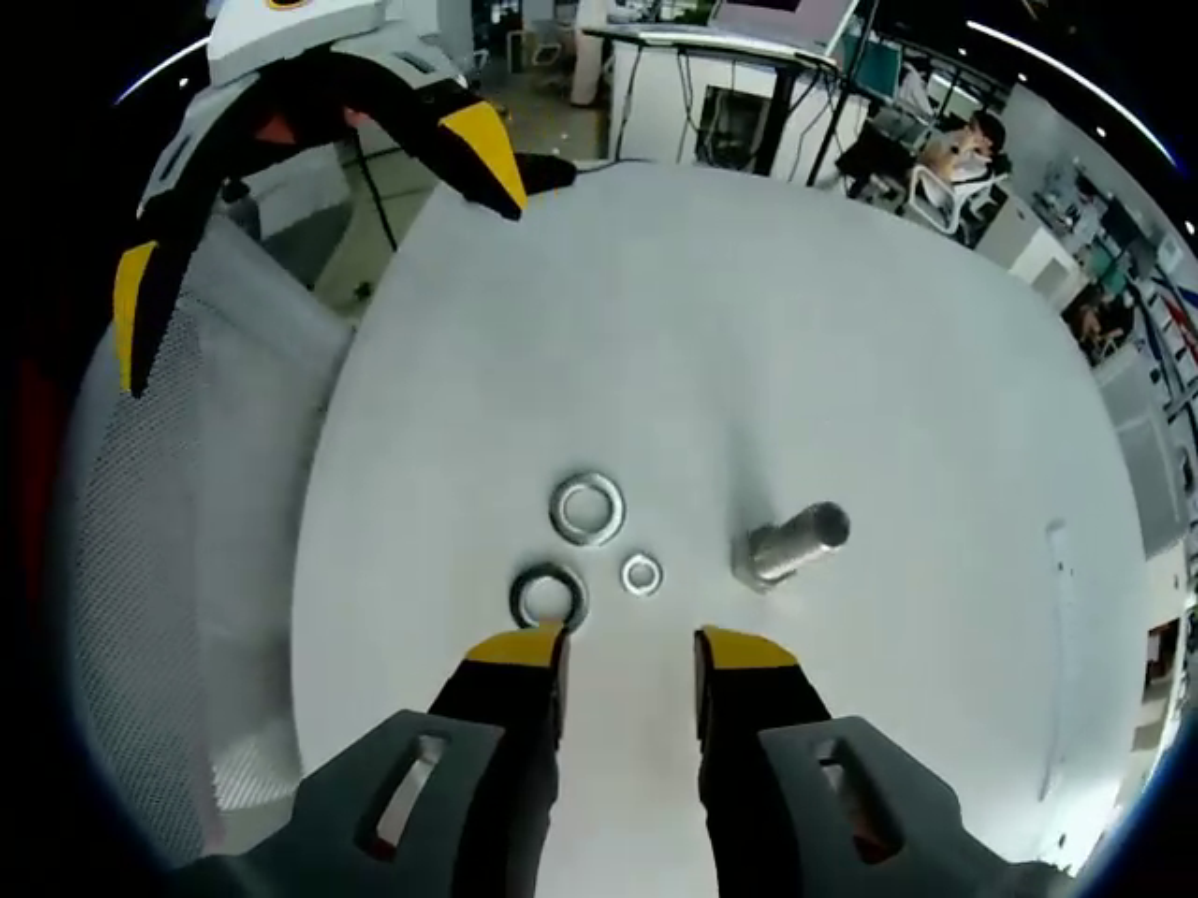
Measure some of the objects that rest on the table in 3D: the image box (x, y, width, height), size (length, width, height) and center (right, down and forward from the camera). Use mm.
- silver metal bolt: [732, 501, 118, 92]; [24, 23, 67]; [73, 41, 145] mm

